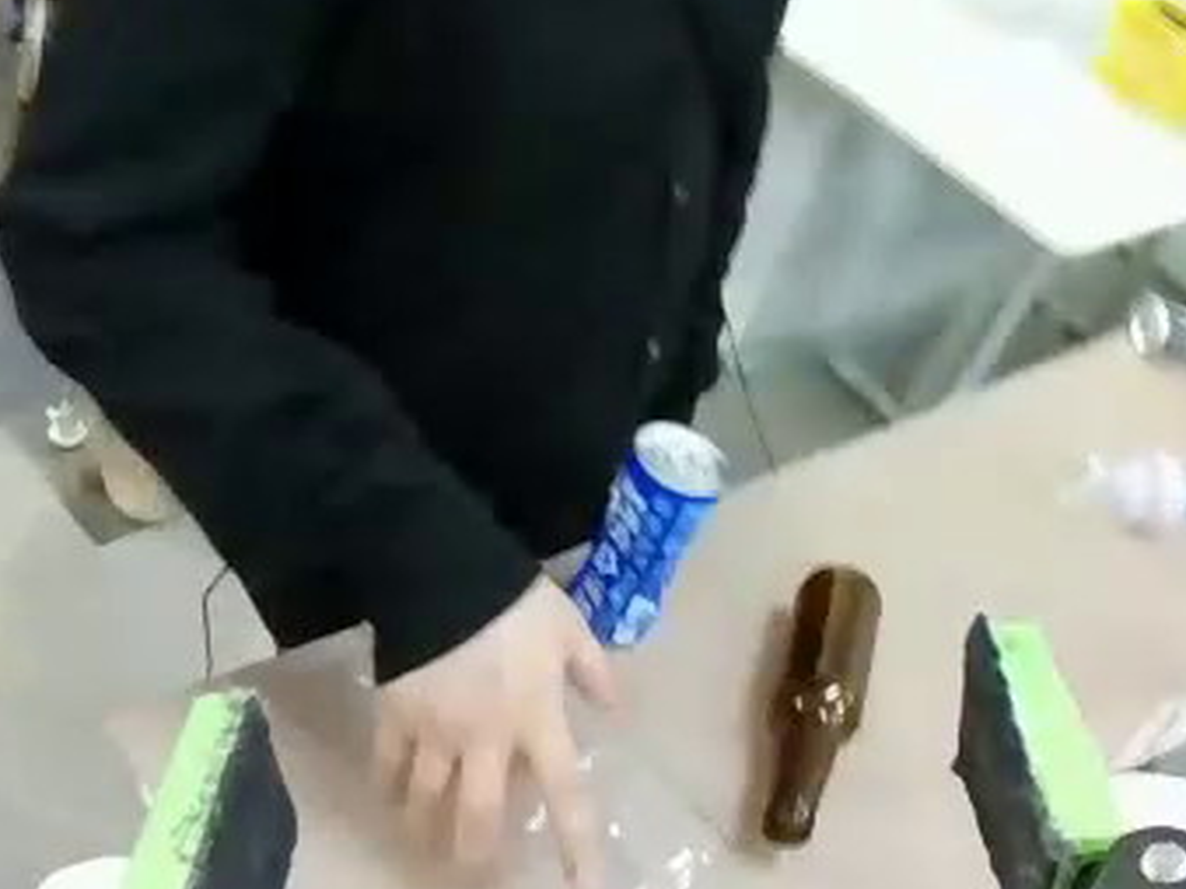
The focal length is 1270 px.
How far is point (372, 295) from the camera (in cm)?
64.2
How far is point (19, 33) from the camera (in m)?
2.506
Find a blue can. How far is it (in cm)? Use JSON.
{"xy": [645, 533], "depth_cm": 64.7}
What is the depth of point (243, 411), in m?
0.539
